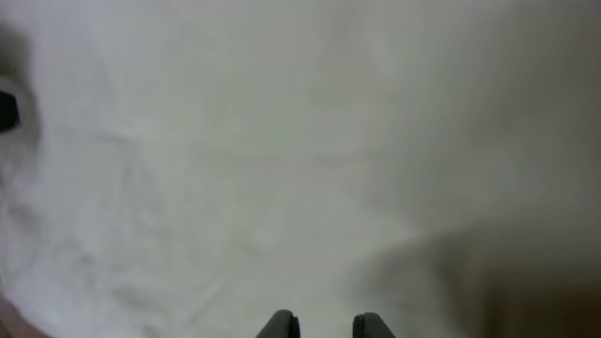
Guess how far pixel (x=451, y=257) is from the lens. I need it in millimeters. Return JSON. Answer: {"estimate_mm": 123}
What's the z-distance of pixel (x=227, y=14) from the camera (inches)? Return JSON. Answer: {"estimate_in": 6.6}
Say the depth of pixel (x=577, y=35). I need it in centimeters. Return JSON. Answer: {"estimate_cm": 9.2}
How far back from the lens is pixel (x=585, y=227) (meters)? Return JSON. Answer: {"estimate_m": 0.098}
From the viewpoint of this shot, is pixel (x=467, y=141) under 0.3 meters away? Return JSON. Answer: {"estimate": true}
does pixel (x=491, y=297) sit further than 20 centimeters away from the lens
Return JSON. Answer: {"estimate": false}
